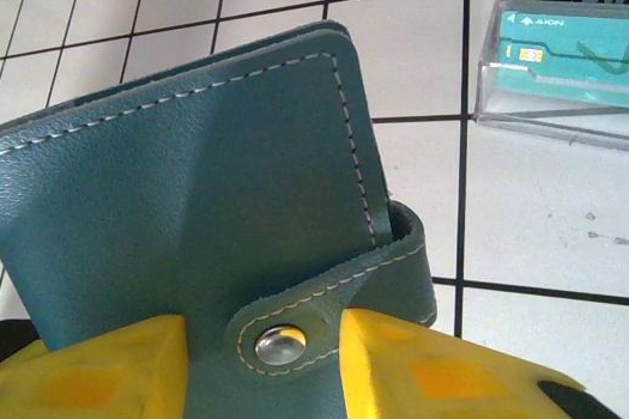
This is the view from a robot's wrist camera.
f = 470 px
(1) Are my finger tips less than 10 centimetres off from the thin credit card @ column 568, row 53? (Y/N)
Solution: N
